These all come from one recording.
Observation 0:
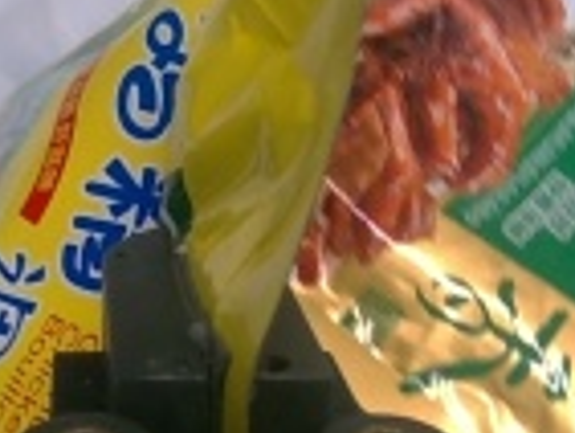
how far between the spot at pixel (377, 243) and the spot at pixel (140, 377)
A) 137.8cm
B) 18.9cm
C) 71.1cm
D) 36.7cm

B) 18.9cm

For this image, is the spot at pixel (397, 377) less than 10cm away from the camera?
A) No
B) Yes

A) No

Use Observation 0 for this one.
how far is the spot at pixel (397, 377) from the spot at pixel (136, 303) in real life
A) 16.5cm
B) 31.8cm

A) 16.5cm

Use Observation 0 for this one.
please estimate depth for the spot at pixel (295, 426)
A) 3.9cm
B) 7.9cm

B) 7.9cm

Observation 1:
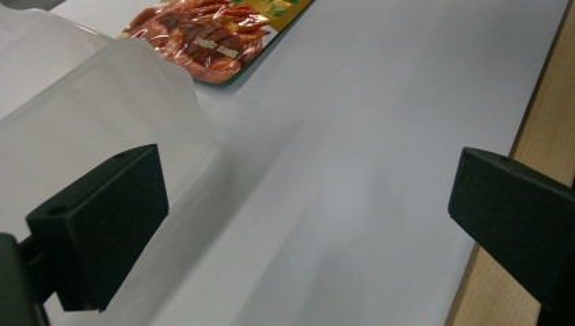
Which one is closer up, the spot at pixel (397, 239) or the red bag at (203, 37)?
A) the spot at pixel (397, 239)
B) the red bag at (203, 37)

A) the spot at pixel (397, 239)

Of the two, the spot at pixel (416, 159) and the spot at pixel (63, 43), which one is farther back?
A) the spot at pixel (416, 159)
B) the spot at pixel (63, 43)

B) the spot at pixel (63, 43)

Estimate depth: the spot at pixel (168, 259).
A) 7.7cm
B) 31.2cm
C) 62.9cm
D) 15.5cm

D) 15.5cm

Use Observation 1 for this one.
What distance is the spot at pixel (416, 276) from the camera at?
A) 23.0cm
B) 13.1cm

B) 13.1cm

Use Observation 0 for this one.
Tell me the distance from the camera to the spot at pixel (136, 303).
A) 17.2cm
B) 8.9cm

B) 8.9cm

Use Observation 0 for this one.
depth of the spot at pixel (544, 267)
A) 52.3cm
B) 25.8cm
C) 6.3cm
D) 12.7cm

B) 25.8cm

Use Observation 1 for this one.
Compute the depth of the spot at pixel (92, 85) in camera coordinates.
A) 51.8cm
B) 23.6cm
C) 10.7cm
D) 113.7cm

C) 10.7cm

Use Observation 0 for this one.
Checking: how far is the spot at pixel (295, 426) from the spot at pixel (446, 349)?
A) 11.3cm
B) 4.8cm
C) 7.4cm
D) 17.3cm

D) 17.3cm

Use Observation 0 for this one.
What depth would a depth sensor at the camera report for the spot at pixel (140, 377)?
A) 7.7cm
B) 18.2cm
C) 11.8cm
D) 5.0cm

A) 7.7cm

